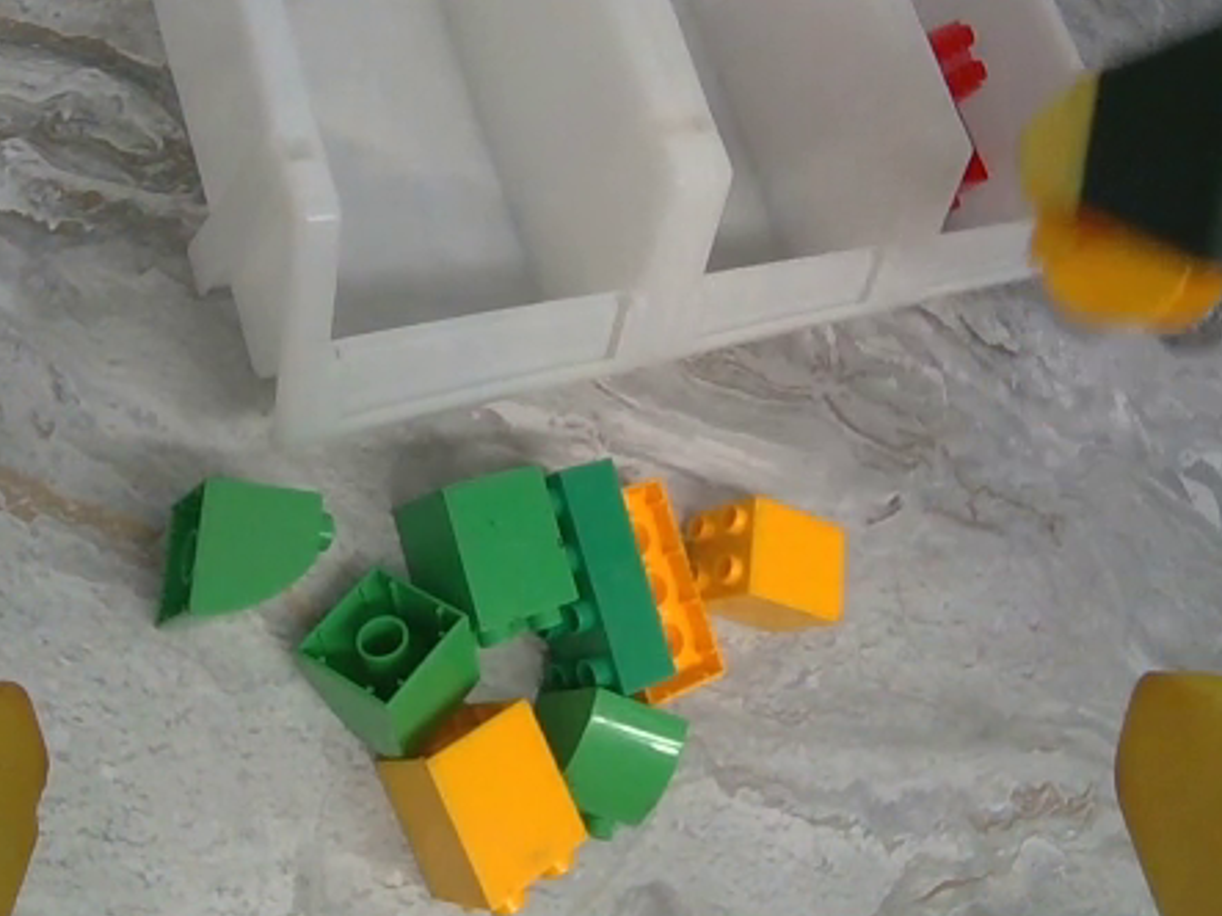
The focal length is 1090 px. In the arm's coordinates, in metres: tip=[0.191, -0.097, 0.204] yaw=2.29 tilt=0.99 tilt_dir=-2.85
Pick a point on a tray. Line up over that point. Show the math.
Tray: at (467, 362)
Going straight down, the gripper lands at: (117, 779)
Gap right in the image ≈ 0.065 m
Gap up in the image ≈ 0.104 m
Image right, in the arm's axes = (cos(yaw), sin(yaw)) = (cos(2.29), sin(2.29)) = (-0.659, 0.752)
Image up, in the arm's axes = (-sin(yaw), cos(yaw)) = (-0.752, -0.659)
Move = gap right × image right + gap up × image up = 0.065 × (-0.659, 0.752) + 0.104 × (-0.752, -0.659) = (-0.121, -0.020) m
New position = tip + move = (0.191, -0.097) + (-0.121, -0.020) = (0.070, -0.117) m
Distance to move = √((-0.121)² + (-0.020)²) = 0.123 m
Lined up to begin with (within 0.02 m)? 0.123 ≥ 0.02, so no
